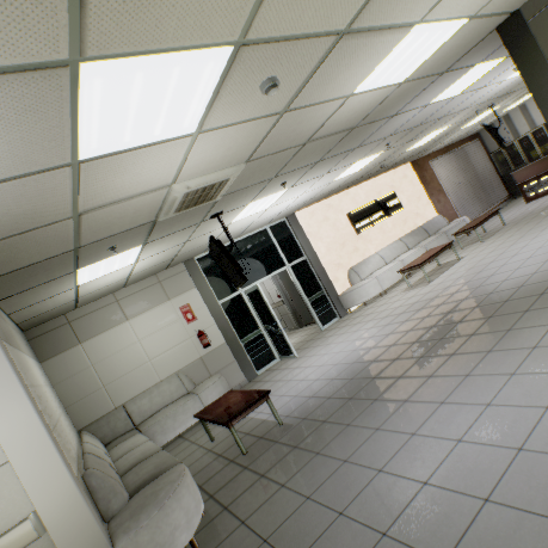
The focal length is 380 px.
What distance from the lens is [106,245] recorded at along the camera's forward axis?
4.98 m

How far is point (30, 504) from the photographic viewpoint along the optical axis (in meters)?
2.98

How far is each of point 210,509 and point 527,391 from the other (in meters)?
3.40

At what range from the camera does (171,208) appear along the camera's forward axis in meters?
4.70

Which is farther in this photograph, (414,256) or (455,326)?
(414,256)

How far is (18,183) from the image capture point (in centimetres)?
267

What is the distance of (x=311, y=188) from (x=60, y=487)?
278 inches

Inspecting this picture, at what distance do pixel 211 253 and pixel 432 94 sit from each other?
4.55 metres

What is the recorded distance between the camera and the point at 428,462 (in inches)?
119

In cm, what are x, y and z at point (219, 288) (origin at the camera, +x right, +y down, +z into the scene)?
(-135, 36, 952)

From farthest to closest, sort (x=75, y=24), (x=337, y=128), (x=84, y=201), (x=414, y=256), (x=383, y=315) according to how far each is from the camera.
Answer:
(x=414, y=256) → (x=383, y=315) → (x=337, y=128) → (x=84, y=201) → (x=75, y=24)

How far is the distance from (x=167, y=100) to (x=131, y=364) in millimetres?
6770

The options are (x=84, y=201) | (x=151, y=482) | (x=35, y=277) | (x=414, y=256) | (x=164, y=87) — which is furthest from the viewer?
(x=414, y=256)

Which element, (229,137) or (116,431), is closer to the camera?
(229,137)

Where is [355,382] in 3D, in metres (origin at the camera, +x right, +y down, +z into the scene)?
(1.19, 1.58, 5.51)

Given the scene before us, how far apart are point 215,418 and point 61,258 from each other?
2.95m

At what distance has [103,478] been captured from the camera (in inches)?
150

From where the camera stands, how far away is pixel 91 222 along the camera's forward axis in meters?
4.00

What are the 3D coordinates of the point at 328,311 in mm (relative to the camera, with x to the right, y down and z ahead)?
(1573, 1051, 10799)

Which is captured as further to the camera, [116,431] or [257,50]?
[116,431]

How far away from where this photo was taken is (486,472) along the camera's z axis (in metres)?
2.60

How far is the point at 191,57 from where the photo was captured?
2333 mm

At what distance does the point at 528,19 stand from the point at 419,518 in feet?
17.5
